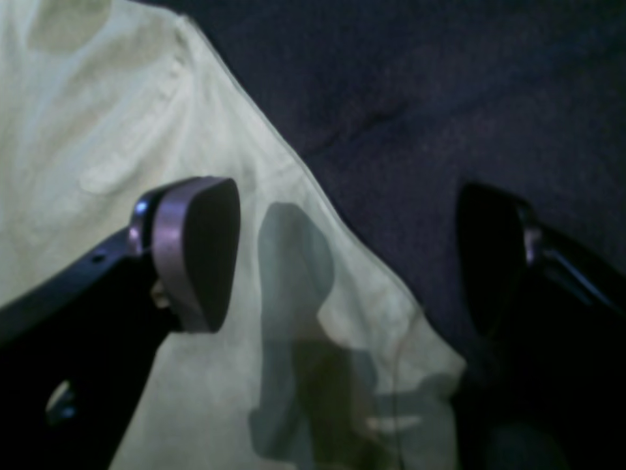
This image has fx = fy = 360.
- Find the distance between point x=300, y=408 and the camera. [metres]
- 0.138 metres
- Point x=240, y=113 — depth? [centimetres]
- 15.3 centimetres
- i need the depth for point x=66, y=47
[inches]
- 7.9 inches
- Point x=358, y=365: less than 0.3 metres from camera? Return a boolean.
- True
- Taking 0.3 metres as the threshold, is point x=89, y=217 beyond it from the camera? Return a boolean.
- False
